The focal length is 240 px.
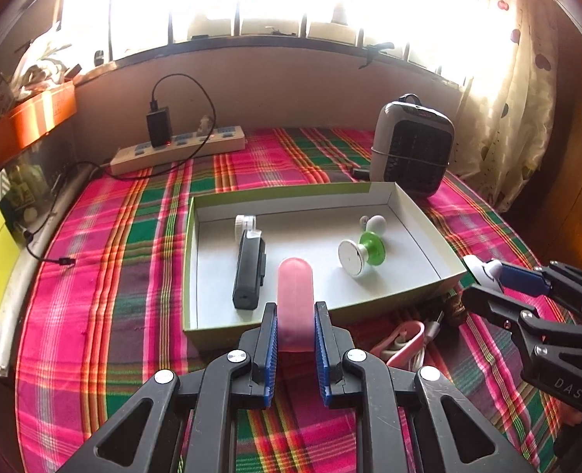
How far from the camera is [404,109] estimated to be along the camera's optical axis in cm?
24.4

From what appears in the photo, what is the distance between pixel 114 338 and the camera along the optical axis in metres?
0.145

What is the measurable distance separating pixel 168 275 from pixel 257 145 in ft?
1.011

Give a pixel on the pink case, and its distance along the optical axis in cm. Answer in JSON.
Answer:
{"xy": [295, 295], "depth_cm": 11.0}

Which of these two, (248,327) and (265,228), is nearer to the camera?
(248,327)

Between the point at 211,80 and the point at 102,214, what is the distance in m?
0.331

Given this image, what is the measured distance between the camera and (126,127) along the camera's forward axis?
382mm

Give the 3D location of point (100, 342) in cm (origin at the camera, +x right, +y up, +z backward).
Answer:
(-16.2, -8.6, -14.0)

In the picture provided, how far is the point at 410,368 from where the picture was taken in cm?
14.4

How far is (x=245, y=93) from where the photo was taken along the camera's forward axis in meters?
0.433

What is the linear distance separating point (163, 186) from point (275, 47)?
1.170 ft

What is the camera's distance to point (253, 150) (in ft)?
1.315

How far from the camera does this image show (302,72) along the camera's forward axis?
1.409 feet

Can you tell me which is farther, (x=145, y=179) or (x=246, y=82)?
(x=246, y=82)

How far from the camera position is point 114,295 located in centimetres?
17.6

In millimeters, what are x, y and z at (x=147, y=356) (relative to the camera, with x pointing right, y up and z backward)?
(-110, -89, -142)

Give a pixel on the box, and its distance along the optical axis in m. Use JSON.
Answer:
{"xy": [423, 221], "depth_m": 0.233}

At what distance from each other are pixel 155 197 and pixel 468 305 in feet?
1.170

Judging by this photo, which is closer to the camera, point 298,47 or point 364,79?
point 298,47
